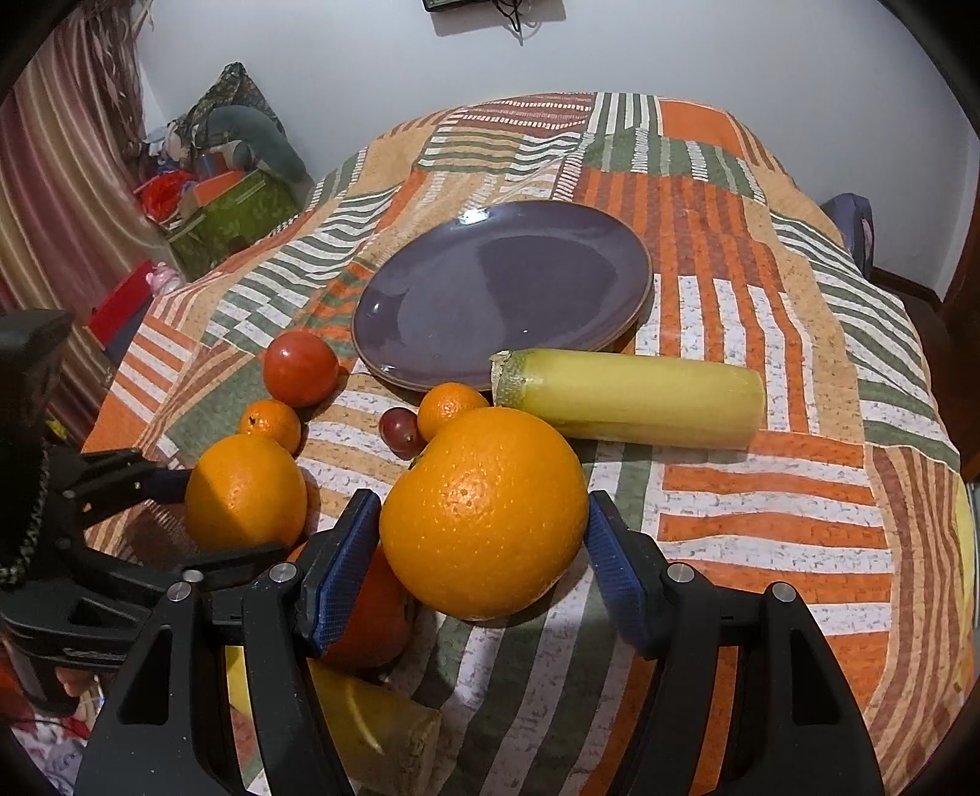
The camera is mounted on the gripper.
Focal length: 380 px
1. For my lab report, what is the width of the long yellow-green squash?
About 3.3 cm
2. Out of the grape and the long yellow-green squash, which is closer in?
The long yellow-green squash
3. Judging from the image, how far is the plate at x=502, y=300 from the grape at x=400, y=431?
About 11.2 cm
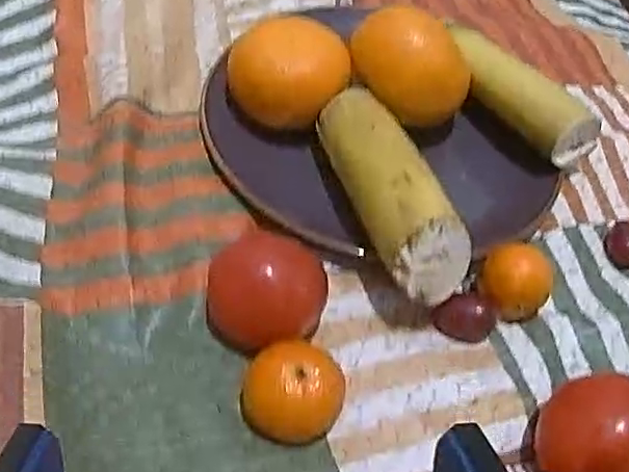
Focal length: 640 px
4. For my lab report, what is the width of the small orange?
About 3.8 cm
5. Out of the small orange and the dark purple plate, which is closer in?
The small orange
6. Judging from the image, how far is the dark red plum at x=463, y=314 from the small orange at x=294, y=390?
About 8.7 cm
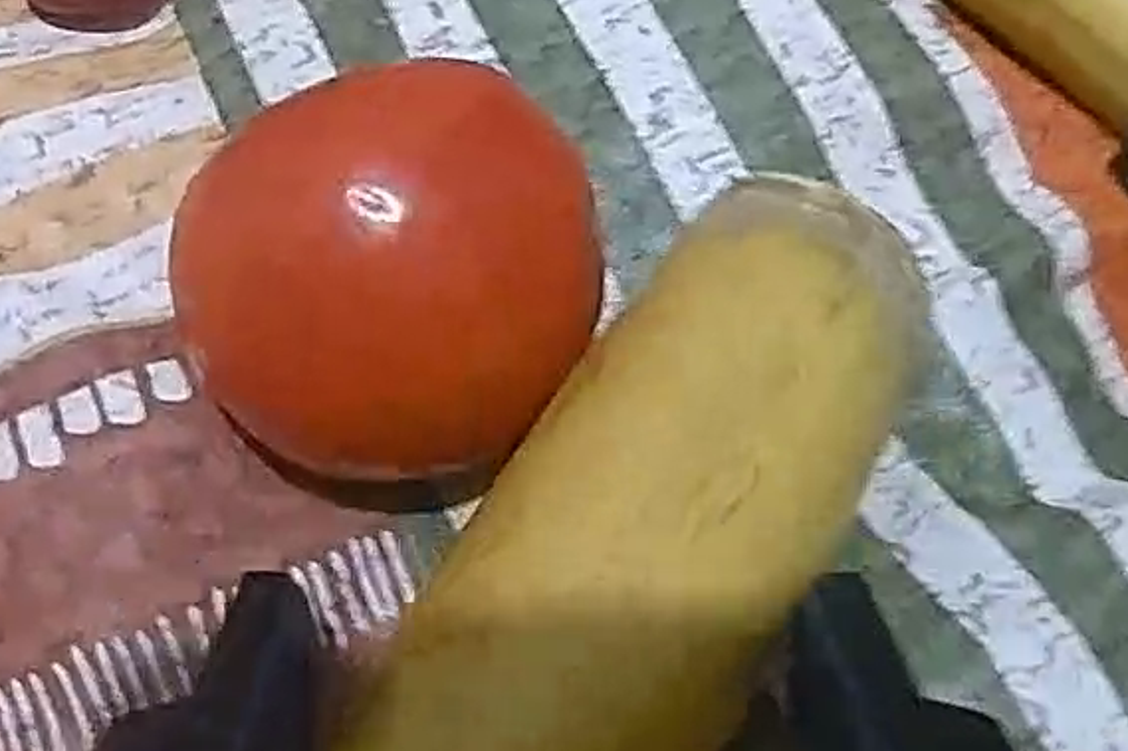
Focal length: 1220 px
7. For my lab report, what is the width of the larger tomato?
About 4.8 cm
